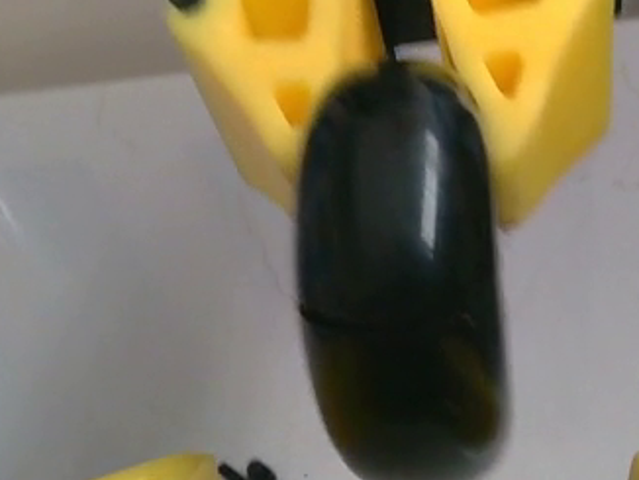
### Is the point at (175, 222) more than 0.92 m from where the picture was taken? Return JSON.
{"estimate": false}

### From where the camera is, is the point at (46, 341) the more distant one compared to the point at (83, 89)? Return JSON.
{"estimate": false}

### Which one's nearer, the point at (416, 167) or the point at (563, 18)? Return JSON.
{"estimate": "point at (416, 167)"}

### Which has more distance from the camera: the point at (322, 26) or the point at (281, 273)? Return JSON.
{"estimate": "point at (281, 273)"}

